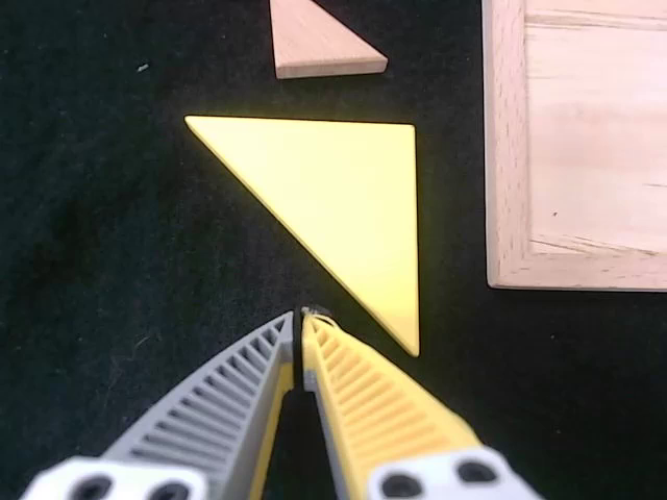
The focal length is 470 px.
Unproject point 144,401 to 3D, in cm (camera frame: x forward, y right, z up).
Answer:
(13.5, -5.0, -4.5)

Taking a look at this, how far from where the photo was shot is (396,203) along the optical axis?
142 mm

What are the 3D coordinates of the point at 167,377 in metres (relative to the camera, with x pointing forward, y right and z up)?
(0.135, -0.044, -0.038)

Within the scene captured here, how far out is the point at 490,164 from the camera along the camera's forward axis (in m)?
0.14

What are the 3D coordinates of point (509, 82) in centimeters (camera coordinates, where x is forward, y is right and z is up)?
(14.6, 5.8, 5.0)

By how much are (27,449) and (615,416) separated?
0.549 feet

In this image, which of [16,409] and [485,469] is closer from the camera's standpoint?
[485,469]

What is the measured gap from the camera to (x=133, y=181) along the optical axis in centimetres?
14.2

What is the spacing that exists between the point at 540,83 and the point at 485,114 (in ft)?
0.06

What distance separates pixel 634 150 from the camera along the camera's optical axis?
0.472 ft

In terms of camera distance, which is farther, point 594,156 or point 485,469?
point 594,156

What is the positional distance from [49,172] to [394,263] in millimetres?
107

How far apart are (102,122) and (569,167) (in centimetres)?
14.2

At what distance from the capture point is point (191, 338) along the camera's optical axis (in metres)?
0.14

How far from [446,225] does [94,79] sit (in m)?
0.12

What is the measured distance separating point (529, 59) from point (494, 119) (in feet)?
0.08

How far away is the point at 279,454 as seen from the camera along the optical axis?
13.3 centimetres

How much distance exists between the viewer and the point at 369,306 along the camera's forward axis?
0.451 ft

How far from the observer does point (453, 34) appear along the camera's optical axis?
0.488 feet

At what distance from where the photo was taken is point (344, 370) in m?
0.10

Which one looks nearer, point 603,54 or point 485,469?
point 485,469
